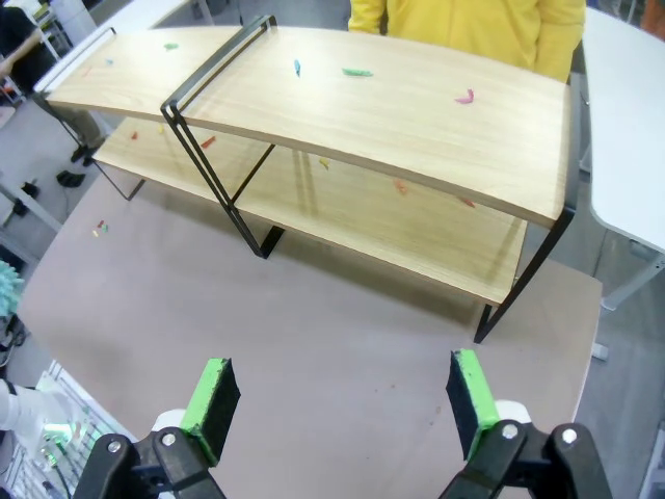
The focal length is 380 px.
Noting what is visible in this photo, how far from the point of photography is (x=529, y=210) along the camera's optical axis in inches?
10.59

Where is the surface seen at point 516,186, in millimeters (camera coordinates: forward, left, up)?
(278, -151, 57)

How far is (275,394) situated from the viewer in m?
0.559

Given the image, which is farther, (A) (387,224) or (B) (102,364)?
(B) (102,364)

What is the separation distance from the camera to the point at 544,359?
51.5 cm

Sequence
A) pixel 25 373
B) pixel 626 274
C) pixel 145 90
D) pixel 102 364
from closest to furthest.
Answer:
pixel 145 90, pixel 102 364, pixel 626 274, pixel 25 373

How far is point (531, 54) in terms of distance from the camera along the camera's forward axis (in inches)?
21.18

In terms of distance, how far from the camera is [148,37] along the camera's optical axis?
1.700 ft

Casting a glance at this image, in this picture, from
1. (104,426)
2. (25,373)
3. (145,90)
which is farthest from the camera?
(25,373)

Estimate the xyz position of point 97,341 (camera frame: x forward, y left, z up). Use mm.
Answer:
(645, 480, -173)

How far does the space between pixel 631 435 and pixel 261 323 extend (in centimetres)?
148.2

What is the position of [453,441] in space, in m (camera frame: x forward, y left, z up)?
(0.486, -0.178, -0.272)

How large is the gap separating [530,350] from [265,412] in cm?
43.1

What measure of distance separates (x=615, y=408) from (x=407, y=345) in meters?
1.207

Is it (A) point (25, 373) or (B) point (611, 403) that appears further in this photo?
(A) point (25, 373)

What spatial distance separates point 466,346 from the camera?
1.805ft

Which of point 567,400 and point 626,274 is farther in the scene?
point 626,274

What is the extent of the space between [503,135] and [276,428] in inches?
19.76

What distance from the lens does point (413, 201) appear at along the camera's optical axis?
49.6 cm

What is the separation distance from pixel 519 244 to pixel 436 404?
0.262 m

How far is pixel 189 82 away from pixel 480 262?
1.355 feet

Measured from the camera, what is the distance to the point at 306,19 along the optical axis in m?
2.569

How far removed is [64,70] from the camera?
1236 millimetres
